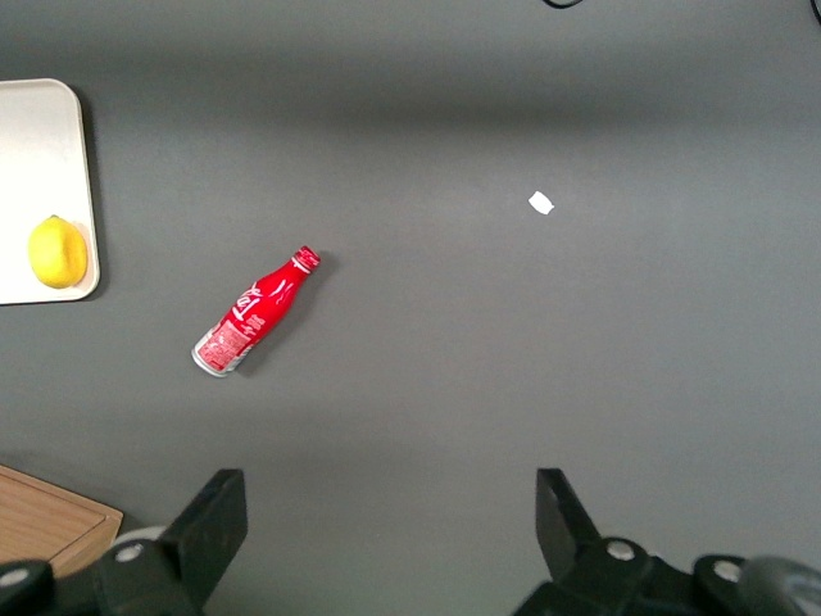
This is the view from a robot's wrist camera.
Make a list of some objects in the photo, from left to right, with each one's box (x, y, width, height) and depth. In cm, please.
red Coca-Cola bottle: [191, 246, 130, 131], 54.4 cm
small white paper piece: [530, 191, 24, 23], 57.8 cm

